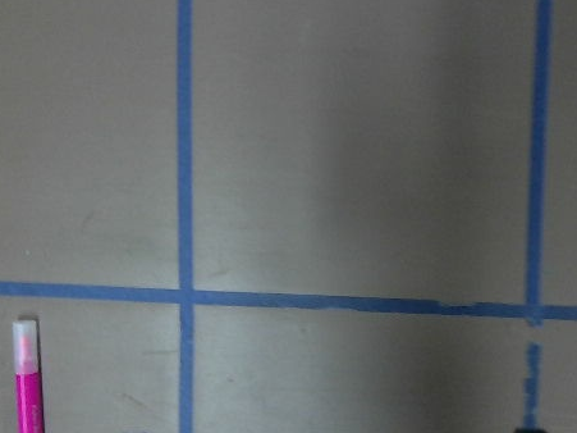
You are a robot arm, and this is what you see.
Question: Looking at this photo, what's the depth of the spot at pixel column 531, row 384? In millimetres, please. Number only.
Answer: 412

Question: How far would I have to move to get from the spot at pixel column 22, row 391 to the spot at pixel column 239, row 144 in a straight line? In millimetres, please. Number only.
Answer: 233

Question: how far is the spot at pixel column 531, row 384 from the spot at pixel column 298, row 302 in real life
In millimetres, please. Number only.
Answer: 171

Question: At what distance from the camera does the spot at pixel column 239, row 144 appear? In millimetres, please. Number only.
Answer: 412

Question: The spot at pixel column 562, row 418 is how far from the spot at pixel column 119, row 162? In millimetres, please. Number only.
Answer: 357

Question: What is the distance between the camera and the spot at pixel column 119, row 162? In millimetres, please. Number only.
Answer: 415

